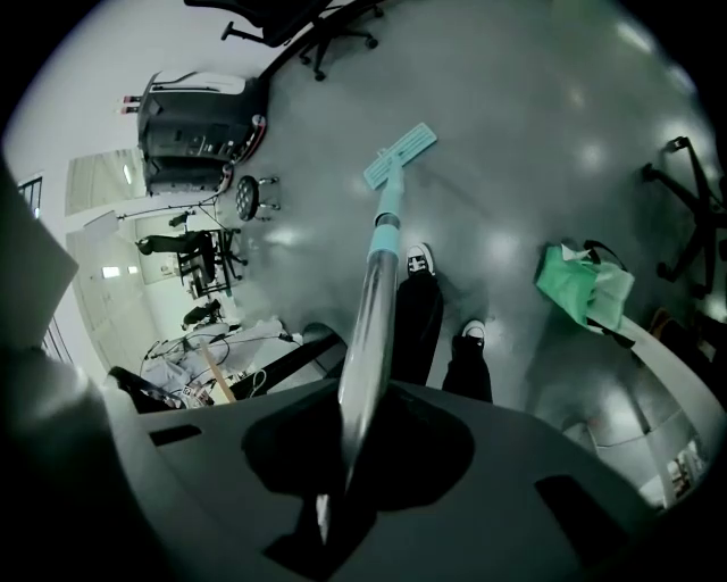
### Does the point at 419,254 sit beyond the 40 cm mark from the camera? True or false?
True

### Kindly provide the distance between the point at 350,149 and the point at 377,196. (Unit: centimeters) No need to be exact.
32 cm

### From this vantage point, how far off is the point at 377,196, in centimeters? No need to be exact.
74 cm

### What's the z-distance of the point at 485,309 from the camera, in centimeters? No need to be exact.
62 cm

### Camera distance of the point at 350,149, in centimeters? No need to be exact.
74 cm

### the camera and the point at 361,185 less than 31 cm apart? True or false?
False

